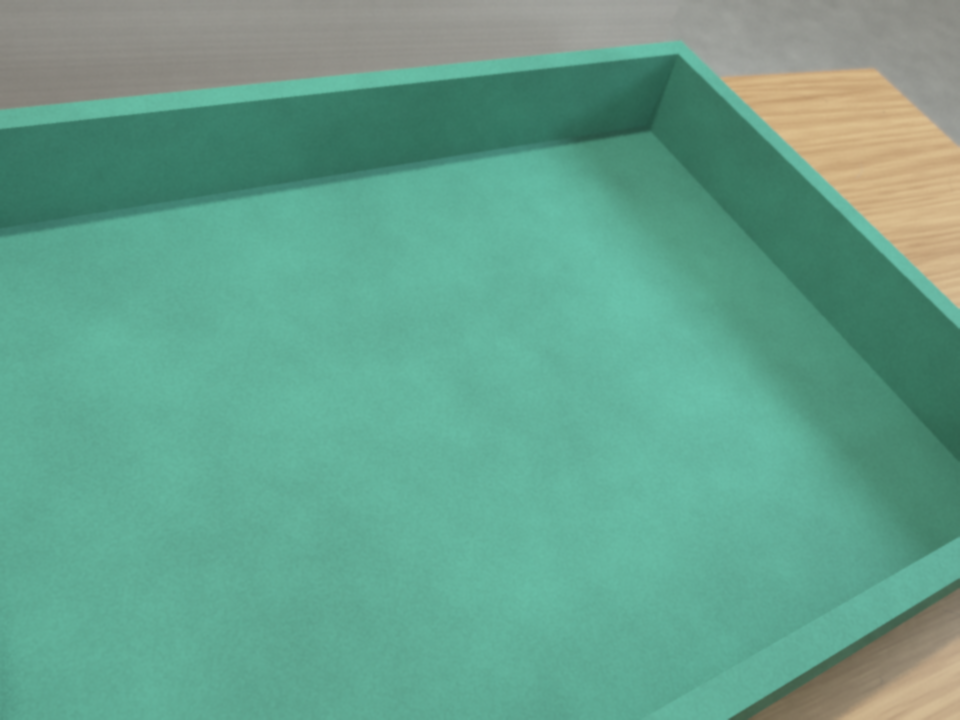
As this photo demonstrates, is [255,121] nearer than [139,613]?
No

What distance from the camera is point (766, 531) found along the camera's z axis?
0.219 m

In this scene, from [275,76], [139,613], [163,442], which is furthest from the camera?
[275,76]

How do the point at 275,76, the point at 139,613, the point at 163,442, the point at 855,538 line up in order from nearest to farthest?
1. the point at 139,613
2. the point at 163,442
3. the point at 855,538
4. the point at 275,76

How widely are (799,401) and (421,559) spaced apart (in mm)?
119

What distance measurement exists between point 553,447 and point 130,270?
110 mm

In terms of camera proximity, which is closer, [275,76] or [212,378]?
[212,378]

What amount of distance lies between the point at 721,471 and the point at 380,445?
8.5 cm

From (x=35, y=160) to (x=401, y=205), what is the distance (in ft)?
0.310

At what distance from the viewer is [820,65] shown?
2.093m

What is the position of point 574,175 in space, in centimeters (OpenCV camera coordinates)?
(3.0, -5.8, 29.2)

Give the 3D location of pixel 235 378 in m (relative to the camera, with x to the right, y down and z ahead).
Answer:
(-0.056, 0.004, 0.210)

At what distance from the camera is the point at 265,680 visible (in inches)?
6.62

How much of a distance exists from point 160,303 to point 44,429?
4.2cm

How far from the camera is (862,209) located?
32.6 centimetres

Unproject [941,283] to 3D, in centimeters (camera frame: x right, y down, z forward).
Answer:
(15.5, -2.6, 30.9)

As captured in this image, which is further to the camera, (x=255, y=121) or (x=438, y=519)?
(x=255, y=121)

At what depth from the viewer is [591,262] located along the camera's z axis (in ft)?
0.874

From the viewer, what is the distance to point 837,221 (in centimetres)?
26.4

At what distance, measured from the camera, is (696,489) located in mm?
222

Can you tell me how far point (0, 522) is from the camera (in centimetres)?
17.5

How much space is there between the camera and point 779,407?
9.72 inches

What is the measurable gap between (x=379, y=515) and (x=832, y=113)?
26.9 cm
